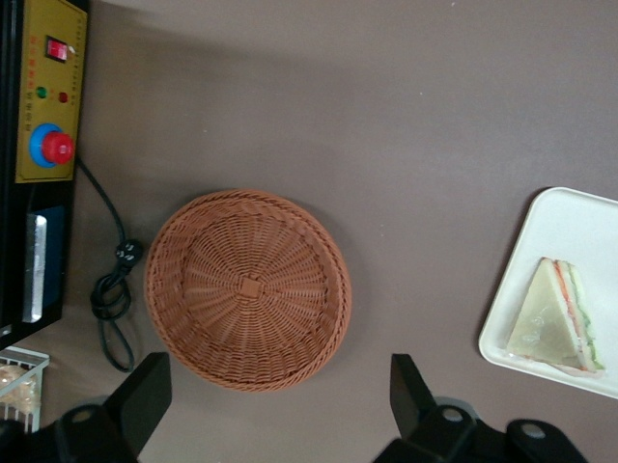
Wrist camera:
Sideways, where's the reddish-brown wicker basket located at (248, 287) compared to the fingertips? Measure in inches.
left 3.1 inches
How far forward must the end effector still travel before its fingertips draw even with the reddish-brown wicker basket located at (248, 287)? Measure in inches.
approx. 14.9 inches
